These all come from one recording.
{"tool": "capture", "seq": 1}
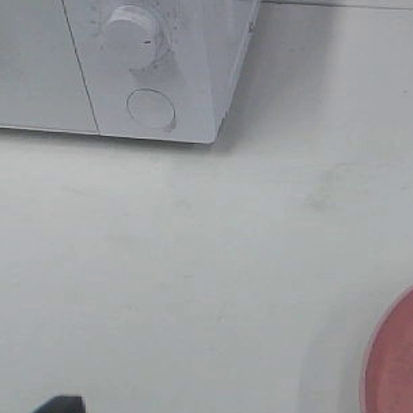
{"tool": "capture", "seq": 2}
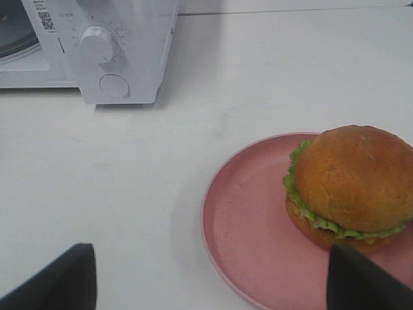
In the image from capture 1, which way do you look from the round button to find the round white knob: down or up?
up

